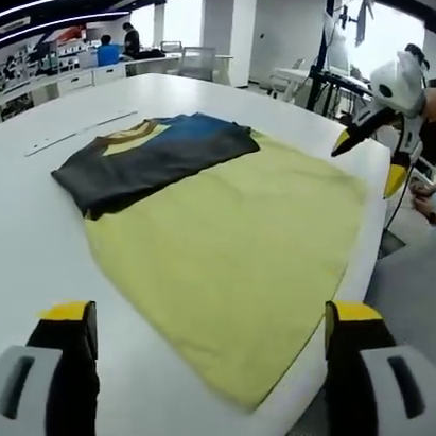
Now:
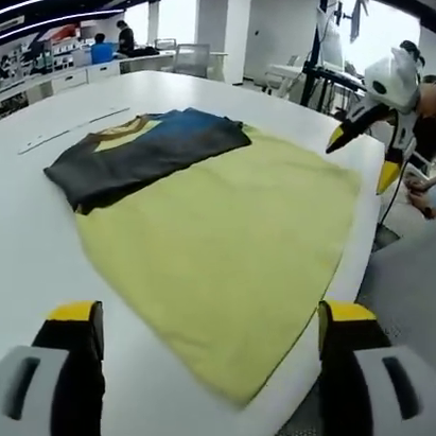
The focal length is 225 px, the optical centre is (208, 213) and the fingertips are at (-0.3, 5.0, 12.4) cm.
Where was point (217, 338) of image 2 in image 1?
[226, 344]
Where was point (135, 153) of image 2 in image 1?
[143, 158]
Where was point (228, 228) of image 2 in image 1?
[237, 236]
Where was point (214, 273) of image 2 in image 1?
[223, 280]
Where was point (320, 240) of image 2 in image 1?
[327, 248]
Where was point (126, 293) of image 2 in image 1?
[136, 299]
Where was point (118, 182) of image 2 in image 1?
[128, 188]
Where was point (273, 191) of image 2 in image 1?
[281, 199]
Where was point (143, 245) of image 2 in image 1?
[153, 252]
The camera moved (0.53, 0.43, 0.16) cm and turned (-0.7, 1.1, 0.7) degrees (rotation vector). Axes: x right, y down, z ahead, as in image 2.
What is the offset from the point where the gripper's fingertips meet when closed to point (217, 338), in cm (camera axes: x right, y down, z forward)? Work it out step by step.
Same point in image 1: (226, 344)
Lens distortion: too large to triangulate
Depth ≈ 14.7 cm
Right of the camera ≈ 0.7 cm
Down from the camera ≈ 9.2 cm
From the fingertips = (right, down, depth) - fingertips = (0.7, 9.2, 14.7) - (-0.3, 5.0, 12.4) = (1.0, 4.2, 2.3) cm
Would the fingertips close on that exact spot? no
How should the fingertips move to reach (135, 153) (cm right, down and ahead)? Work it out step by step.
Same point in image 1: (143, 158)
Lens distortion: small
Corrected for the turn = (143, 158) rotated by (0.7, -1.1, -0.7) degrees = (137, 156)
Shift in y = 156 - 153 = 3 px, too small to triangulate
Depth ≈ 31.5 cm
Right of the camera ≈ -10.9 cm
Down from the camera ≈ -8.9 cm
From the fingertips = (right, down, depth) - fingertips = (-10.9, -8.9, 31.5) - (-0.3, 5.0, 12.4) = (-10.6, -13.9, 19.1) cm
Would the fingertips close on that exact spot? no
